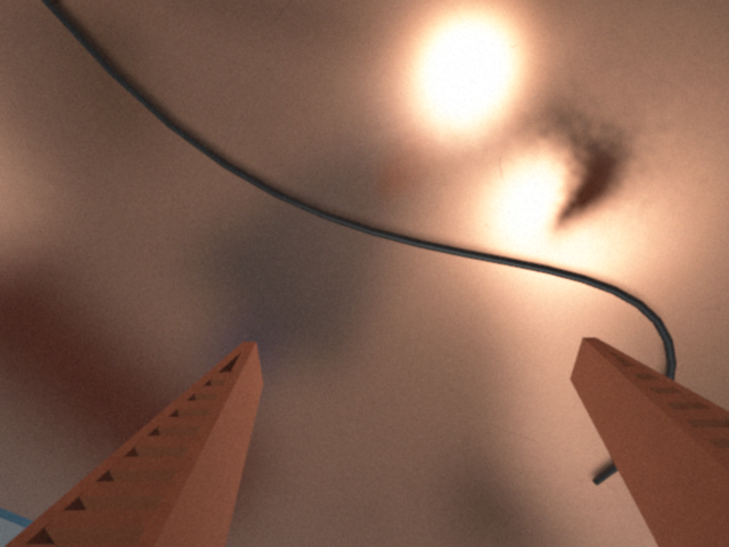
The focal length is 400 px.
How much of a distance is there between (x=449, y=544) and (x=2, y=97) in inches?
14.40

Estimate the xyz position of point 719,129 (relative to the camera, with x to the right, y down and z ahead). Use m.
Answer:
(0.107, -0.043, 0.120)

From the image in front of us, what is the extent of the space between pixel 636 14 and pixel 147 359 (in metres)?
0.30

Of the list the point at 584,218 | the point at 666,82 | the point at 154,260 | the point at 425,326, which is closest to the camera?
the point at 666,82

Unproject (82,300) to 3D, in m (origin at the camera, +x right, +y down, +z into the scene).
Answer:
(-0.178, 0.017, 0.252)

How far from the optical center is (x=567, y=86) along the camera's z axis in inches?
4.92

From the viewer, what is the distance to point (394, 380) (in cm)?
21.1

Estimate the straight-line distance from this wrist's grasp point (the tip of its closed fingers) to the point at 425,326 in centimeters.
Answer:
7.4

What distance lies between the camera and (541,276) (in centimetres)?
15.9

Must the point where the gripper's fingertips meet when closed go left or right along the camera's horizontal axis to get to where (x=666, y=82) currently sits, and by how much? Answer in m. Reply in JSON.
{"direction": "right", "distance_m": 0.074}

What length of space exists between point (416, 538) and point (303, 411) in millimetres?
133

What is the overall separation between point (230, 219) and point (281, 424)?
0.14m

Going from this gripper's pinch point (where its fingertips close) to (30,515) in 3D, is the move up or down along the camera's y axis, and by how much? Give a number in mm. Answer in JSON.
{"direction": "down", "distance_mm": 290}

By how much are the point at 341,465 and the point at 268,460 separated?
59mm

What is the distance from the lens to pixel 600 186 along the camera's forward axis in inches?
5.38

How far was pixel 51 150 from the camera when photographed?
0.645 feet

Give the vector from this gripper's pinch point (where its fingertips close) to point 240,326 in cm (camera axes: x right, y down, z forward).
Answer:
(-8.5, 0.4, 10.8)

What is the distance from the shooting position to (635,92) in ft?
0.40

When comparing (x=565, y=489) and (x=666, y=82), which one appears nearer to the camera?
(x=666, y=82)

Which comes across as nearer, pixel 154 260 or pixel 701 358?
pixel 701 358

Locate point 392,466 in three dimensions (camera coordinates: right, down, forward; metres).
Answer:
(0.017, 0.121, 0.250)

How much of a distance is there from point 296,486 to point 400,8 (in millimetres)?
300

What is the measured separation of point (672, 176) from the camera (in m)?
0.13

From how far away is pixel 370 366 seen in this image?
8.30 inches

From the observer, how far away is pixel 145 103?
16.5 cm

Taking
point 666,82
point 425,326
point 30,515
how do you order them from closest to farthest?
1. point 666,82
2. point 425,326
3. point 30,515
